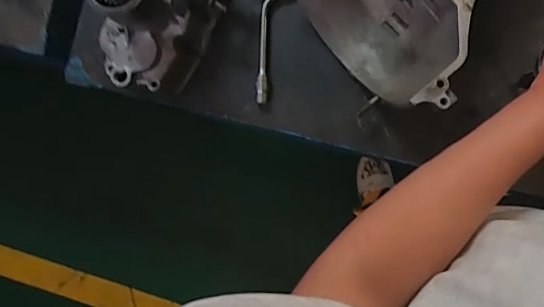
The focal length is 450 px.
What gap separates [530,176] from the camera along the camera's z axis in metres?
0.656

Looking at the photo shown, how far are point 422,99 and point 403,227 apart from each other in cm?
22.9

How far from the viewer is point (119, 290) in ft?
4.694

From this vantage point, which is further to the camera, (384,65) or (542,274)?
(384,65)

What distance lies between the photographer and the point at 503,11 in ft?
1.999

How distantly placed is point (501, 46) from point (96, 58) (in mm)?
603

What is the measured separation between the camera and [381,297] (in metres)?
0.329

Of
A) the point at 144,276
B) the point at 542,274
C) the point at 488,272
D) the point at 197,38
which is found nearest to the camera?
the point at 542,274

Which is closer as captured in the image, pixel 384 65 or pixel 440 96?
pixel 440 96

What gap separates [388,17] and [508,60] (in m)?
0.186

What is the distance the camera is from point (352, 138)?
67.4 cm

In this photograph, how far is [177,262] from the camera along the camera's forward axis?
147.6cm

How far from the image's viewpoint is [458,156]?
14.32 inches

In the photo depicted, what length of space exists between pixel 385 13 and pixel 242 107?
254 mm

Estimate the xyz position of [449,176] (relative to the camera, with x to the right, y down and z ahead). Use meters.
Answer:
(0.142, 0.018, 0.352)

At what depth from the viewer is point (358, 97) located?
67.4 cm

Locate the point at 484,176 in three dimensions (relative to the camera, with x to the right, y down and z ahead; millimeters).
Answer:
(171, 18, 350)

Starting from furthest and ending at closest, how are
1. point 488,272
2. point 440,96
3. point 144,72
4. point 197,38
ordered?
point 197,38
point 144,72
point 440,96
point 488,272

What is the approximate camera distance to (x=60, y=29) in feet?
2.483

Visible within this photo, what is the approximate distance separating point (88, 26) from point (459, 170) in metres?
0.580

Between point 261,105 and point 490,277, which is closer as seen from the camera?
point 490,277

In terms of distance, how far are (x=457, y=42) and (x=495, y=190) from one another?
23.7 cm

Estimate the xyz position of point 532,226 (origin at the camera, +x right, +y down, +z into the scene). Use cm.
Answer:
(20.0, 5.6, 33.3)
